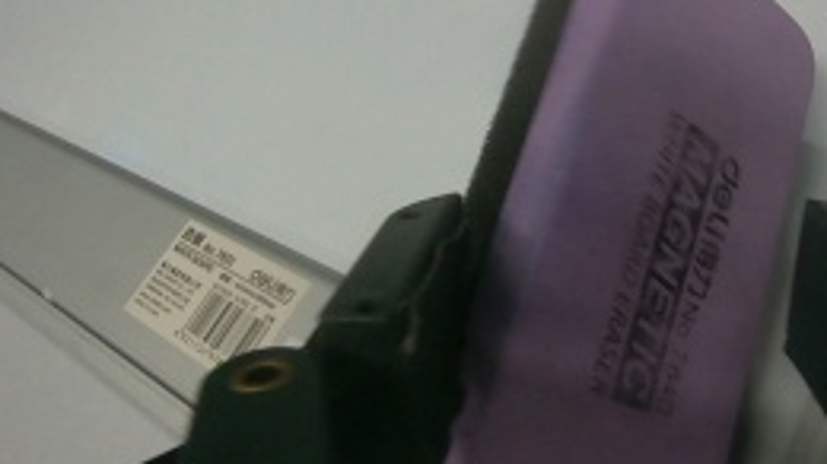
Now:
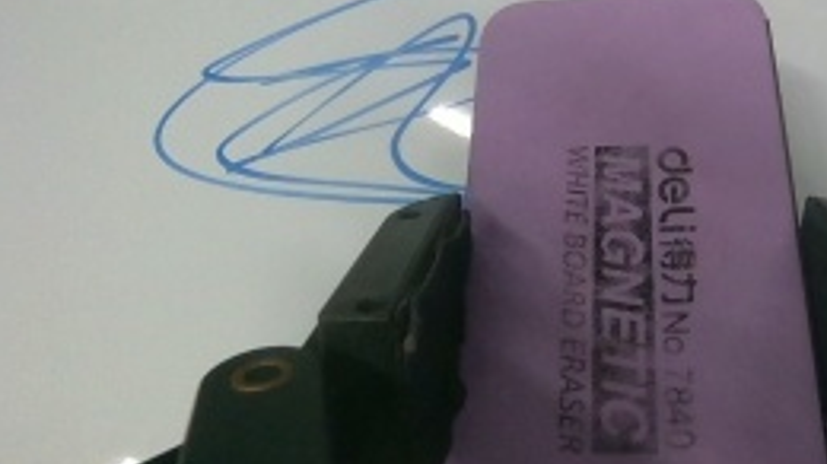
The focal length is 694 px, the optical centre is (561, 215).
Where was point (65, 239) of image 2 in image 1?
[185, 30]
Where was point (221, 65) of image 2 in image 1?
out of view
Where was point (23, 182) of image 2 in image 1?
[160, 13]
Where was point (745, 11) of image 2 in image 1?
out of view
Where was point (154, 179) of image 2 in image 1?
out of view
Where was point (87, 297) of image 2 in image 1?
[199, 50]
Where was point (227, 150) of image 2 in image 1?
out of view
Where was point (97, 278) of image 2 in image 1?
[203, 41]
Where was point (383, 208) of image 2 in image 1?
out of view
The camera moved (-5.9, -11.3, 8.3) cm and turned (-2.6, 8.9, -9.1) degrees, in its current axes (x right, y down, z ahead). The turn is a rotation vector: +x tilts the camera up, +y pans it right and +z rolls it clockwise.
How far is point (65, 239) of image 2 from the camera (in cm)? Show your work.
In image 1: (185, 30)
Lens distortion: small
With the camera's turn undone = (185, 30) rotated by (2.6, -8.9, 9.1) degrees = (67, -99)
Disparity in y = -99 − 239 = -338 px
Pixels from centre = -99 − 215 = -314 px
Depth = (focal length × move down − pixels from centre × move ahead) ÷ disparity = (694 × (-11.3) − (-314) × 8.3) ÷ (-338) = (-7842.2 − (-2606.2)) ÷ (-338) = -5236 ÷ (-338) = 15.5 cm
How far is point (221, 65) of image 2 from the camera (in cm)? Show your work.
In image 1: out of view, so can't triangulate
Depth ≈ 16.9 cm
